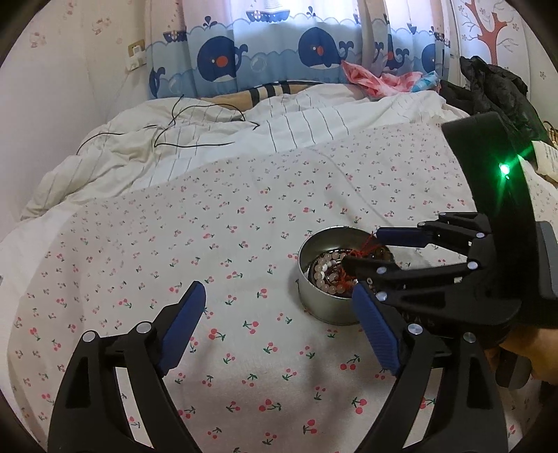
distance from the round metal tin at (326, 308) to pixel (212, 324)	11.5 centimeters.
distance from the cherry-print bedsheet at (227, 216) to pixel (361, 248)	20.5 centimeters.
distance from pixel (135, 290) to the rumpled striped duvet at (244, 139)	45.9 centimeters.
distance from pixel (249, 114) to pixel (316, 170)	51.7 centimeters.
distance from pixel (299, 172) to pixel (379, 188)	15.3 centimeters.
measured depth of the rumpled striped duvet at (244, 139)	54.4 centimeters.
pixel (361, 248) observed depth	22.8 centimeters.
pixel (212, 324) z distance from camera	19.8 centimeters.
